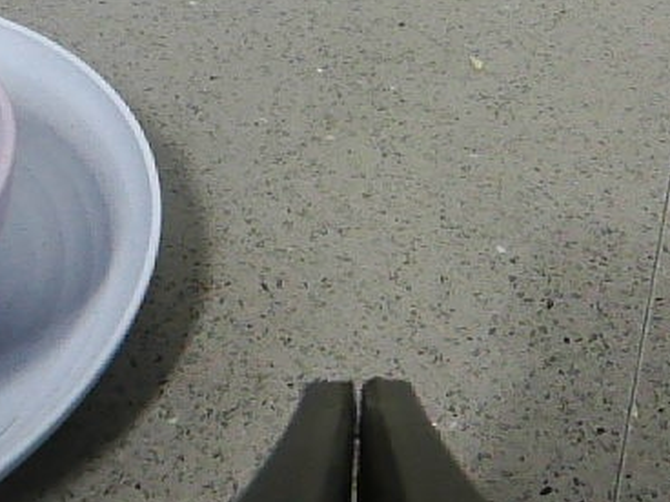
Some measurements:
Query: pixel (203,377) vs pixel (417,170), which is further away
Result: pixel (417,170)
Query: depth of pixel (319,95)
Give it in cm. No need to be exact.
Result: 36 cm
Query: Compare pixel (44,435) with pixel (601,191): which one is closer to the camera?
Result: pixel (44,435)
Query: Can you tell how far pixel (232,240) is from the camera, in cm? No need to be exact.
Result: 30 cm
Query: Is pixel (93,160) more than 20 cm from where the picture was taken?
Result: yes
Query: What is the true 3D distance from pixel (203,377) to pixel (417,170), in cm? No need to be exact.
Result: 12 cm
Query: How far apart are pixel (93,160) and pixel (44,435) in real space, point to point, in cm? No need to be exact.
Result: 10 cm
